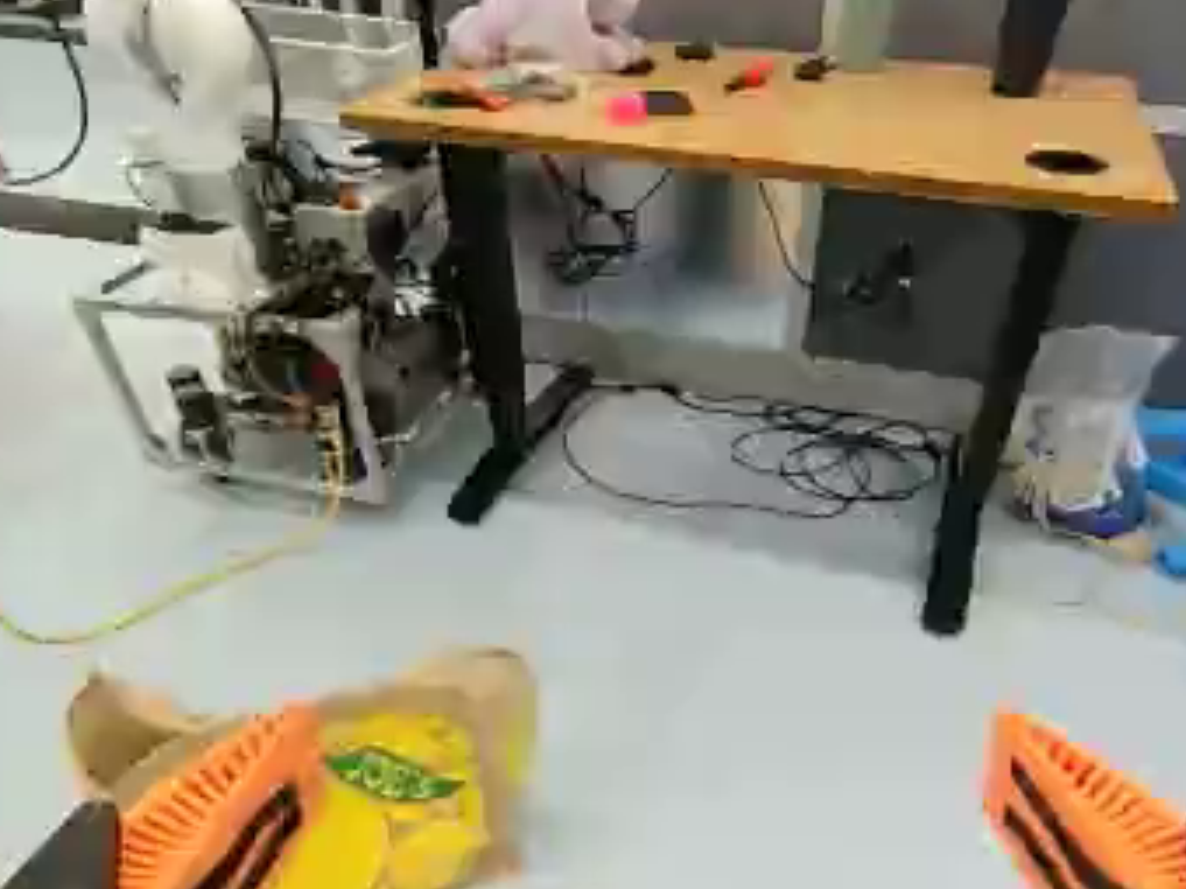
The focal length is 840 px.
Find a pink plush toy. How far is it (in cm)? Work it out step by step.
Pixel: (568, 8)
Edge pixels: (481, 3), (638, 3)
Size in the image = 638 − 481 = 157 px
Actual size ≈ 23.6 cm
Distance from the camera = focal length × actual size ÷ size in the image = 840 × 23.6 ÷ 157 = 126.3 cm
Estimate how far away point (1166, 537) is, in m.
1.48
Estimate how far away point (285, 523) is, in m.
1.54
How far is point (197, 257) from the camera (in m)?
1.24
